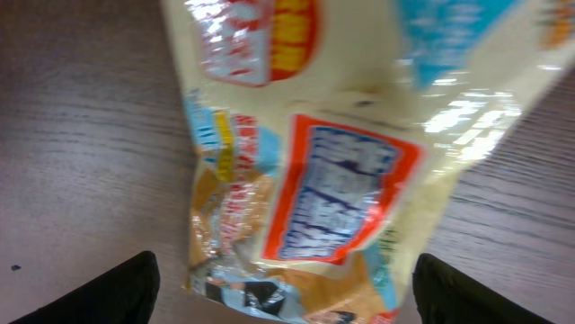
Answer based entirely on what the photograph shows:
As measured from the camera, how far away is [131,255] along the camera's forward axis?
20.1 centimetres

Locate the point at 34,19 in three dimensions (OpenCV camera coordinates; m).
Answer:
(-0.113, -0.064, 0.131)

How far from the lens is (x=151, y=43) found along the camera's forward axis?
12.9cm

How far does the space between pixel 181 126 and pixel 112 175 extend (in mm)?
58

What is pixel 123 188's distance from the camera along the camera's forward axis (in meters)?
0.173

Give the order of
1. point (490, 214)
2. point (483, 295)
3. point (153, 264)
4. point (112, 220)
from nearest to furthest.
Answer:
1. point (483, 295)
2. point (153, 264)
3. point (490, 214)
4. point (112, 220)

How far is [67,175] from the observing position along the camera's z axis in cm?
17.4

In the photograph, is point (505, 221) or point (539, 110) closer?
point (539, 110)

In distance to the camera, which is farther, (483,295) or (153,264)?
(153,264)

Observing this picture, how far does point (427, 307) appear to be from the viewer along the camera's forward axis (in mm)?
87

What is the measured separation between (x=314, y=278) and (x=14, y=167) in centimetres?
19.0

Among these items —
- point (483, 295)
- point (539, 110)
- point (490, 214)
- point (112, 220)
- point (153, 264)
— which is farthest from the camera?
point (112, 220)

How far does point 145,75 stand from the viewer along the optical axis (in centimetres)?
13.7

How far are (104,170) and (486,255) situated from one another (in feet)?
0.727

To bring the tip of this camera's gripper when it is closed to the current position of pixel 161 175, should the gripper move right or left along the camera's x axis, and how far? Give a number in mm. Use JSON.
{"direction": "left", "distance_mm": 69}

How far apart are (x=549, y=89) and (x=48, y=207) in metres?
0.278

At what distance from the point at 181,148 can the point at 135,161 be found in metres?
0.031

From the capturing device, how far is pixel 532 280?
0.164 metres

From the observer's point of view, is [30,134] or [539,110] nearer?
[539,110]

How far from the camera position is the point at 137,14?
12.4 cm

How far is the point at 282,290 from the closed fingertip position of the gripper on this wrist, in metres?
0.063

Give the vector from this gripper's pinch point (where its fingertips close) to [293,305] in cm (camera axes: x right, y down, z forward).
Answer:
(0.5, 4.0, 5.6)

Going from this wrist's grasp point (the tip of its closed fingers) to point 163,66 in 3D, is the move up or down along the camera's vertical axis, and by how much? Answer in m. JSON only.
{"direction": "up", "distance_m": 0.078}

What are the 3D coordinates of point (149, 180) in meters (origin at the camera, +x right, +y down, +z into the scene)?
(-0.078, 0.011, 0.167)

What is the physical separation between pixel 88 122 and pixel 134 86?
0.038 meters

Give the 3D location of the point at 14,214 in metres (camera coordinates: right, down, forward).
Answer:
(-0.185, 0.037, 0.198)

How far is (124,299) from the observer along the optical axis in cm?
7.6
